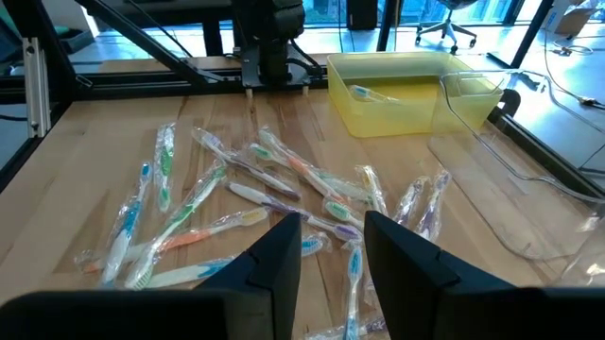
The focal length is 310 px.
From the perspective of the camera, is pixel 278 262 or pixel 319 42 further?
pixel 319 42

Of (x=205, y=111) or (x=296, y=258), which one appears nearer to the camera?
(x=296, y=258)

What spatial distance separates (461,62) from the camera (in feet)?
1.86

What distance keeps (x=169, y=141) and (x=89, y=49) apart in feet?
10.41

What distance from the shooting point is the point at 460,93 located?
1.553ft

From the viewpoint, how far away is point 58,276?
0.28m

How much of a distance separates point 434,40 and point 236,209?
12.035 ft

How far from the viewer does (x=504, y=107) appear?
55.4cm

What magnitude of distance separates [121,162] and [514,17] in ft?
15.17

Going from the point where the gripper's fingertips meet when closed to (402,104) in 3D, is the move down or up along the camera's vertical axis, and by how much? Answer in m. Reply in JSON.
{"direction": "up", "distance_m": 0.114}

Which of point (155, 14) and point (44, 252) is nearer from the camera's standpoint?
point (44, 252)

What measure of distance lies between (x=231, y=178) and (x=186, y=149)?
0.310ft

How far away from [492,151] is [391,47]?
9.368 feet

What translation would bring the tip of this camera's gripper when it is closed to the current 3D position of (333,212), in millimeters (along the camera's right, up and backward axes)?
(17, -30, -242)

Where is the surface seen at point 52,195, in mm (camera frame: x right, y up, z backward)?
(-306, -32, -360)

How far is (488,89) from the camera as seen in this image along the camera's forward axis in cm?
48.1

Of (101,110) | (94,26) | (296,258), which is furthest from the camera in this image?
(94,26)

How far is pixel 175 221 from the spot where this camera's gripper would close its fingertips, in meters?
0.27

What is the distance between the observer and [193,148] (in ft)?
1.45

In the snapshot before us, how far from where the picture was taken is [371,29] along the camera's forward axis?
338.0 centimetres

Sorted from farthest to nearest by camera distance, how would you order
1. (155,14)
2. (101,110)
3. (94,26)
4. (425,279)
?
(94,26) → (155,14) → (101,110) → (425,279)

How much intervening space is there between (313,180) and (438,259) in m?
0.32

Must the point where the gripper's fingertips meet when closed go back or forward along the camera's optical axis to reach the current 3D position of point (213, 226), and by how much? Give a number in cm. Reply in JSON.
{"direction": "forward", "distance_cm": 22.4}

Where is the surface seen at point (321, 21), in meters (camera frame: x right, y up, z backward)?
(0.140, 1.675, -3.448)

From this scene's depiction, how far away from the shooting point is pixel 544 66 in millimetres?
2857

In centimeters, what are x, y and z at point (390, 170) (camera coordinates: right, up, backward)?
(11.3, -0.1, -42.7)

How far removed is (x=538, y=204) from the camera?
38.9 cm
